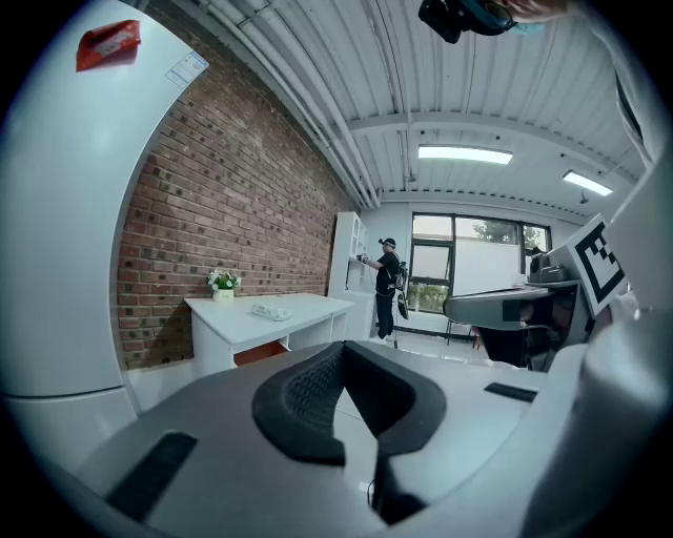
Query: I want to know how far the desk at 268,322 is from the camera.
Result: 66.3 centimeters
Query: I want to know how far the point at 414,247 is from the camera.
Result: 331.1 centimeters
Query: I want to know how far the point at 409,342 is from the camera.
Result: 243.8 centimeters
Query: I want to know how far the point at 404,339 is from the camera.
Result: 253.8 centimeters
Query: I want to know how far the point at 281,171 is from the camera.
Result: 126.4 centimeters
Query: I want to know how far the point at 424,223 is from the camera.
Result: 323.9 centimeters
